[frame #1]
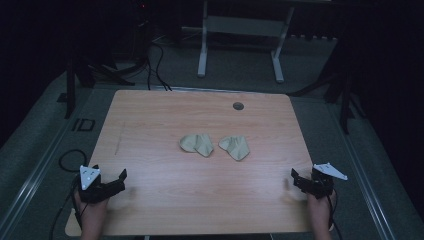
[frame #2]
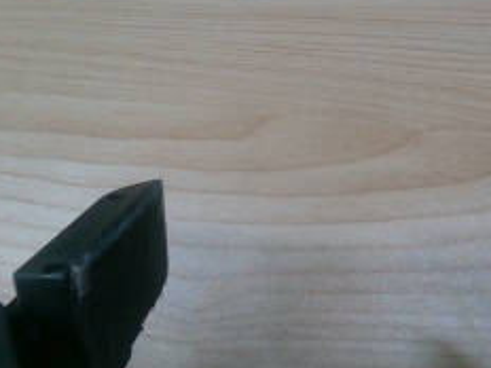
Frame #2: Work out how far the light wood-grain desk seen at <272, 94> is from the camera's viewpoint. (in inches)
7.0 inches
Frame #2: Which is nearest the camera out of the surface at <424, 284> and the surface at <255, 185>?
the surface at <424, 284>
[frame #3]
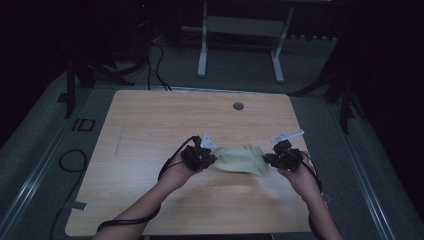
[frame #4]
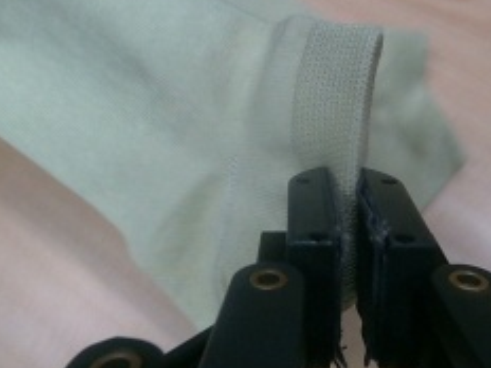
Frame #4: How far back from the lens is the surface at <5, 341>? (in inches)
7.6 inches
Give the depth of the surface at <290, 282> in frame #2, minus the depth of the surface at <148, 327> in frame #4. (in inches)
-2.3 inches
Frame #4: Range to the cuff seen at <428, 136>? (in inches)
7.7 inches
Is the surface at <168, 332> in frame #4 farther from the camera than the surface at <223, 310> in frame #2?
yes
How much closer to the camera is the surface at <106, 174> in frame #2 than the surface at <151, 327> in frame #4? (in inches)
1.1 inches
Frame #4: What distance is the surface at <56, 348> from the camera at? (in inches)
7.4 inches
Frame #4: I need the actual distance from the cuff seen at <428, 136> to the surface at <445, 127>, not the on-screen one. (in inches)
0.4 inches
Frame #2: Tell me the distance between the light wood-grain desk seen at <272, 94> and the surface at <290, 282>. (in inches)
3.1 inches
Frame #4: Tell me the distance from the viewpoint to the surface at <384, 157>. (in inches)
7.6 inches
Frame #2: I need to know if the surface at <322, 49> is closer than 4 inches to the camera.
no
